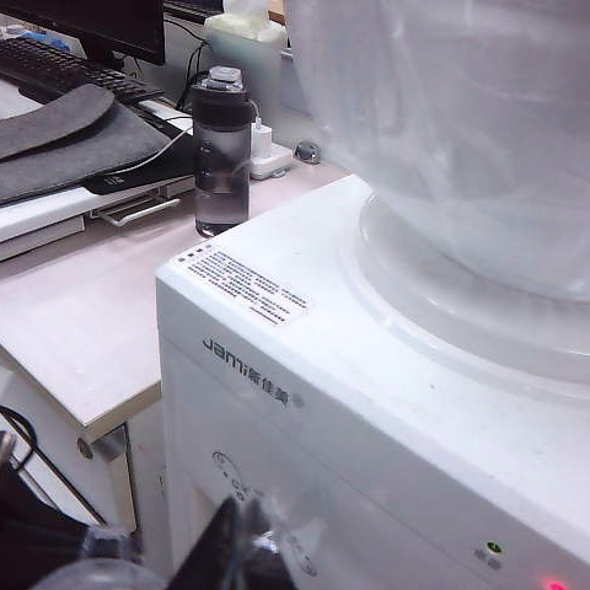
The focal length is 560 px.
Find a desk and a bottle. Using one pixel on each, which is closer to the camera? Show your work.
Desk: pixel (49, 309), depth ≈ 58.8 cm
Bottle: pixel (221, 153), depth ≈ 66.3 cm
Compare the depths: 58.8 < 66.3
Closer: desk
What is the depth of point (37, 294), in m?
0.61
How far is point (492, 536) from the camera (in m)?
0.21
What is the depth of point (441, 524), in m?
0.22
